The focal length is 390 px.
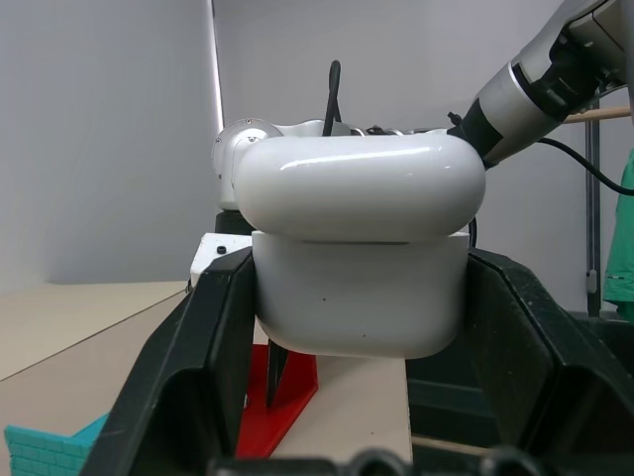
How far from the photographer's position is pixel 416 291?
84mm

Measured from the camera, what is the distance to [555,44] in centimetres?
27.3

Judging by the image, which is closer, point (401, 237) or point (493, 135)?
point (401, 237)

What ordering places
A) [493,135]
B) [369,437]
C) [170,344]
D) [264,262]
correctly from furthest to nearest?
[493,135] > [369,437] > [264,262] > [170,344]

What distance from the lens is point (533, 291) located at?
70mm

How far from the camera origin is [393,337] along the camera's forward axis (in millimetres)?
87

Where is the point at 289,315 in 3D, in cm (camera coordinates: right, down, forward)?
(-0.7, 1.8, 9.0)

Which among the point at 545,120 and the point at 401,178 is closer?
the point at 401,178

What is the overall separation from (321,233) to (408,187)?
1.9cm

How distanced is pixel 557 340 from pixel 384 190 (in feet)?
0.123

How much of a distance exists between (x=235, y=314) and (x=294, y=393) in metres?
0.235

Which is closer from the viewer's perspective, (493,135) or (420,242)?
(420,242)

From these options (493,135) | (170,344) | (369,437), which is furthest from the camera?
(493,135)

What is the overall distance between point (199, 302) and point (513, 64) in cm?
33.1

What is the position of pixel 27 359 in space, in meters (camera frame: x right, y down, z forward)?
(-0.316, 0.130, 0.413)

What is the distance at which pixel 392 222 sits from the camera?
2.95 inches

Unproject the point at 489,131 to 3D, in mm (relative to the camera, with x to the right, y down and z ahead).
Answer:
(145, -92, 329)

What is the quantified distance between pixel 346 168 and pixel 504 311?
40 mm

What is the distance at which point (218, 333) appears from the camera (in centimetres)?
6.5

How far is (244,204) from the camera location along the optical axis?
80mm

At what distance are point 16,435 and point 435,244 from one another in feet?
0.852

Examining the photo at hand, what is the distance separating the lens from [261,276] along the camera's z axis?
3.56 inches

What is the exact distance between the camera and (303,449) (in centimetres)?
22.5
